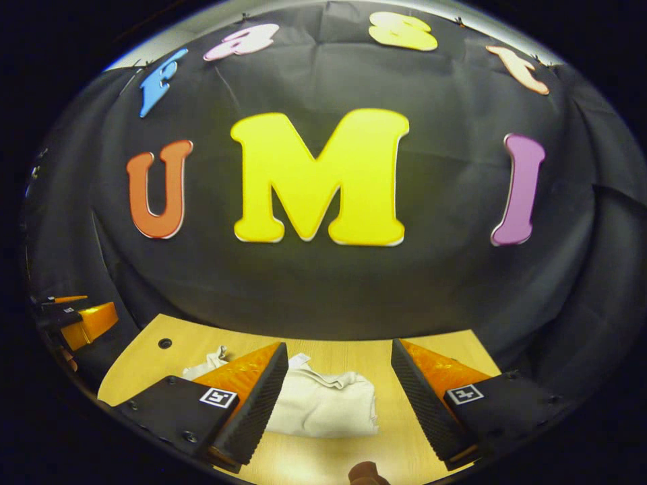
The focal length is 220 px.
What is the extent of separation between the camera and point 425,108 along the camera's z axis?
1.137 feet

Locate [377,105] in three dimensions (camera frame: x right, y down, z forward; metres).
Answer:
(0.105, -0.328, 0.358)

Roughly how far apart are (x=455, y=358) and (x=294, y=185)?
0.70m

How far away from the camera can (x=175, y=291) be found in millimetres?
568

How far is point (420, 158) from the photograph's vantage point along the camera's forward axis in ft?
1.25

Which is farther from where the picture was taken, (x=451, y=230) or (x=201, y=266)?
(x=201, y=266)

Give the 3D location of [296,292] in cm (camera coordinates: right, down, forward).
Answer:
(-6.8, 13.9, 51.5)

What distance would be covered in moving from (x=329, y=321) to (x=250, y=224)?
0.34m

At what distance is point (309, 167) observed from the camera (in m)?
0.41

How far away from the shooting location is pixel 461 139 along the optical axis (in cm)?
35.5

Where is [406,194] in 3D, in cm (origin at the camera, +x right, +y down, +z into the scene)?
(16.7, -11.2, 40.7)

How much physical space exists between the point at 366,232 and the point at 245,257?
0.29m

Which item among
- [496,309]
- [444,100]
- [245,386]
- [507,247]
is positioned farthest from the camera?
[496,309]

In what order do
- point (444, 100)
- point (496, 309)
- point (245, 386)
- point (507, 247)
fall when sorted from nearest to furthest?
point (245, 386), point (444, 100), point (507, 247), point (496, 309)

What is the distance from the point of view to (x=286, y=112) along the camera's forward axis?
0.38 meters

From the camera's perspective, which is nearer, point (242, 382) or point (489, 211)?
point (242, 382)

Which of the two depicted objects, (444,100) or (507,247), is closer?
(444,100)

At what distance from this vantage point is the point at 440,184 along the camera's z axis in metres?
0.39

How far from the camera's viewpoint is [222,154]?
0.41 metres

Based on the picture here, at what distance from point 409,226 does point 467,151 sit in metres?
0.24

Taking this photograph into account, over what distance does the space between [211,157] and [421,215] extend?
1.583 feet

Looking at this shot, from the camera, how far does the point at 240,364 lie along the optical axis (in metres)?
0.11

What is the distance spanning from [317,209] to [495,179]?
0.42m
